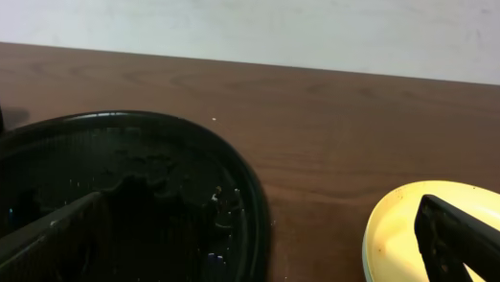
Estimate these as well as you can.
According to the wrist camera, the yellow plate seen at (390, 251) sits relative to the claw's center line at 5.8 in down.
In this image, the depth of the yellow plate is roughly 10.3 in.
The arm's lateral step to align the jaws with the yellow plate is 4.4 in right.
